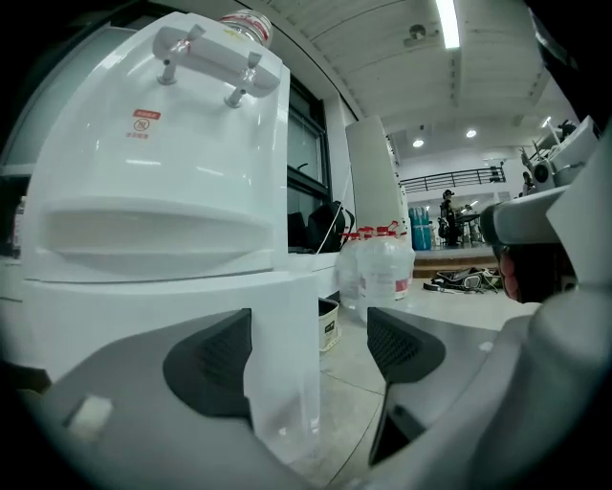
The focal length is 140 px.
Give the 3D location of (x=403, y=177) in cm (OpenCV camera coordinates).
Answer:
(457.4, -315.6, 586.8)

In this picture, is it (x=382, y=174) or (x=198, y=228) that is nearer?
(x=198, y=228)

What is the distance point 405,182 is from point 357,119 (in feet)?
19.182

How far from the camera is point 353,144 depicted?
1.357 metres

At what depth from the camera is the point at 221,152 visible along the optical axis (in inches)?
5.80

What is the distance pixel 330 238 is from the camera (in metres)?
1.036

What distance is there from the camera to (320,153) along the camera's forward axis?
1.527 m

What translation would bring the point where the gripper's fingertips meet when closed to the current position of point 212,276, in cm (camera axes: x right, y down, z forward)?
(-9.9, -2.2, 1.2)

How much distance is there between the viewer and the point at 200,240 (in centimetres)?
10.3

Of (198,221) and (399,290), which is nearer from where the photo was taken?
(198,221)

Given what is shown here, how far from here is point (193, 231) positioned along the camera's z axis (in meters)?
0.096

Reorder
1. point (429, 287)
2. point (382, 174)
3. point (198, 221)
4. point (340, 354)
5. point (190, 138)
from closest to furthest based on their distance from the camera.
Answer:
1. point (198, 221)
2. point (190, 138)
3. point (340, 354)
4. point (429, 287)
5. point (382, 174)

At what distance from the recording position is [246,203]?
170 mm

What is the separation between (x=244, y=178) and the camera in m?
0.170

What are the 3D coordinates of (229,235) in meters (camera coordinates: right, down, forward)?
(-0.071, -0.007, 0.123)

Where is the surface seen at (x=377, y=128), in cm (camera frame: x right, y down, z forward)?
(71.9, -118.6, 118.1)

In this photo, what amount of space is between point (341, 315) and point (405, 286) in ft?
1.337

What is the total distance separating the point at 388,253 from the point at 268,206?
636 mm

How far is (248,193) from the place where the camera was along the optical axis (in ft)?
0.568

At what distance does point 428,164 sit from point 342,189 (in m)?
7.124

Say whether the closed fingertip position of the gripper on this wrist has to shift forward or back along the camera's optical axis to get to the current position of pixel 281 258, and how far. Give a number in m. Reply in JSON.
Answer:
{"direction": "forward", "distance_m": 0.076}

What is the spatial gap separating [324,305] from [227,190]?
0.562 meters

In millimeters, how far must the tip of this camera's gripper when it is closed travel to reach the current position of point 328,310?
502

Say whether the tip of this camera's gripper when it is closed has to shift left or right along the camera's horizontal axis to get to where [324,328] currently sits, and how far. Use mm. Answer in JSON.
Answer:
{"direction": "right", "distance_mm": 50}

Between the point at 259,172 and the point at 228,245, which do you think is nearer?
the point at 228,245

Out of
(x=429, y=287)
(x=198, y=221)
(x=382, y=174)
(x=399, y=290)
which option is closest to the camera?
(x=198, y=221)

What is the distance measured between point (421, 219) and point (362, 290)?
8.571ft
